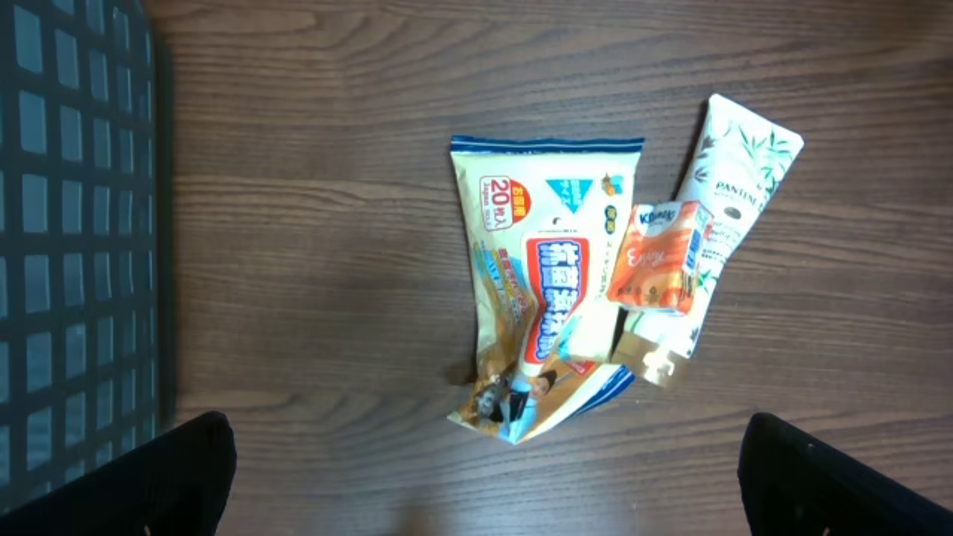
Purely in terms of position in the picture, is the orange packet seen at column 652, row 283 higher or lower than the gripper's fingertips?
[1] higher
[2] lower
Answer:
[1] higher
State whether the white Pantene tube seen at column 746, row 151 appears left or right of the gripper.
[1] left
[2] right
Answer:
[2] right
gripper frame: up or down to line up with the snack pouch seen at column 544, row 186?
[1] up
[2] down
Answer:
[2] down
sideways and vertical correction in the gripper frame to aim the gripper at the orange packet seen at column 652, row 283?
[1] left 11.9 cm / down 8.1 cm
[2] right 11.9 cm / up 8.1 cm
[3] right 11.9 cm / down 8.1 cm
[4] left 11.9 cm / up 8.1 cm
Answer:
[3] right 11.9 cm / down 8.1 cm
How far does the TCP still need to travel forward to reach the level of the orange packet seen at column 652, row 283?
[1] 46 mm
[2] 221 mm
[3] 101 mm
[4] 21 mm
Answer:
[2] 221 mm
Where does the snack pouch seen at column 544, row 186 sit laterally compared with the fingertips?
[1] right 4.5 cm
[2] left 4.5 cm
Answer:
[1] right 4.5 cm
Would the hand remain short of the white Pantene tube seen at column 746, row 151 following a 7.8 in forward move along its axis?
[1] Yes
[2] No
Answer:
[1] Yes
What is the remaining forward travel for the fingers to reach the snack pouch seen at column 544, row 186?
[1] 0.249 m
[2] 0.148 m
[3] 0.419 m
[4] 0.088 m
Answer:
[1] 0.249 m
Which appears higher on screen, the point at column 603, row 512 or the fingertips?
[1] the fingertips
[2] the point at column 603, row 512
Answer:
[1] the fingertips
